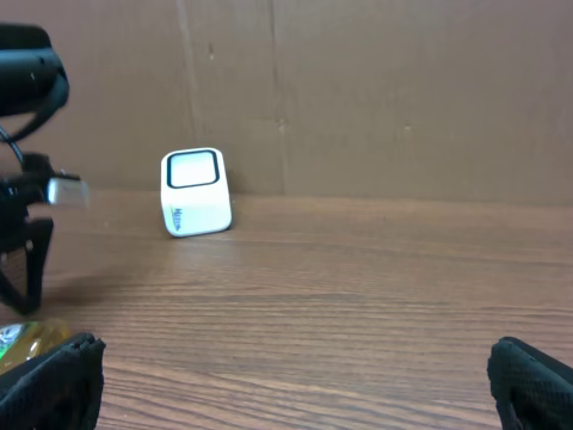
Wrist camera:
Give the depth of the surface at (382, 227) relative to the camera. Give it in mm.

Maybe 529 millimeters.

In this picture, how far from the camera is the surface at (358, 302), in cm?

39.1 centimeters.

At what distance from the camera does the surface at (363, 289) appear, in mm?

It's about 409 millimeters away.

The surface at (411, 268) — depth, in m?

Approximately 0.439 meters.

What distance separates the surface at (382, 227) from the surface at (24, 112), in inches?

I get 16.3 inches.

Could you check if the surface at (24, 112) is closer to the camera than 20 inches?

yes

